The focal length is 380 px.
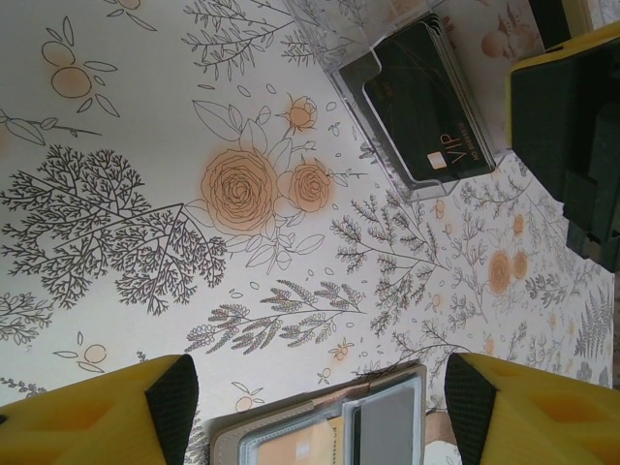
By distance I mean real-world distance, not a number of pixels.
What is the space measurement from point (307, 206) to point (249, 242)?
0.130 ft

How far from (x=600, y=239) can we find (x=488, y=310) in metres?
0.229

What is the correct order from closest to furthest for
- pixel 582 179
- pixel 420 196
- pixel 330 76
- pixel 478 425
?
1. pixel 478 425
2. pixel 582 179
3. pixel 330 76
4. pixel 420 196

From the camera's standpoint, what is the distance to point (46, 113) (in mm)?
133

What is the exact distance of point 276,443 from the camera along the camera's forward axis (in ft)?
0.602

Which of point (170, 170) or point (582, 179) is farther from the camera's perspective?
point (170, 170)

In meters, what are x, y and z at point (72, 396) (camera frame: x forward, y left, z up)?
(0.070, 0.045, -0.031)

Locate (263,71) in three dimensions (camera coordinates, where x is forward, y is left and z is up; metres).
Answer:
(0.187, 0.025, 0.081)

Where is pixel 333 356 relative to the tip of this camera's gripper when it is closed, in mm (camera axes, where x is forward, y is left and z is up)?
(125, -10, -37)

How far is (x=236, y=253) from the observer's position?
18.0cm

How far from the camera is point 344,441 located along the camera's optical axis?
21.0cm

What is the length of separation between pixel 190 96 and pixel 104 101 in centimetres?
3.5

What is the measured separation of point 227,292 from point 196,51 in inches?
4.30

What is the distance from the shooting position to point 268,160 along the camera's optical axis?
19.0 cm

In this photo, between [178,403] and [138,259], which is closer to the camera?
[178,403]

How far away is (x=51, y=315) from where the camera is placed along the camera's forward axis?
13.5 centimetres

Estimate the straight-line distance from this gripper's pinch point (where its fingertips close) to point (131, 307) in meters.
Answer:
0.095

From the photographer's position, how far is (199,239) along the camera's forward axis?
16.8 centimetres

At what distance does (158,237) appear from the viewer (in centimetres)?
15.8

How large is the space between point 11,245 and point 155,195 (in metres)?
0.052

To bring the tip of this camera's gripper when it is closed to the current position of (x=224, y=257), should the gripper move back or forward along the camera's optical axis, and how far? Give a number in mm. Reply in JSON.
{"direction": "forward", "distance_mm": 82}

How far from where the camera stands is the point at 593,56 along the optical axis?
0.118 m

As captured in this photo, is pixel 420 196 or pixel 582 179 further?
pixel 420 196

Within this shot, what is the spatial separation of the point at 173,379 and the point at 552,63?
15.2 cm

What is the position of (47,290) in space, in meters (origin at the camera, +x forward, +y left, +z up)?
(0.135, 0.096, -0.021)

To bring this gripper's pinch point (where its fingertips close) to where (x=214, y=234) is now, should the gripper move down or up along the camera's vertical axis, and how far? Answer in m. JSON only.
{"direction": "up", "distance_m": 0.034}

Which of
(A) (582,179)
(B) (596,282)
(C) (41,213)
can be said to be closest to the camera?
(A) (582,179)
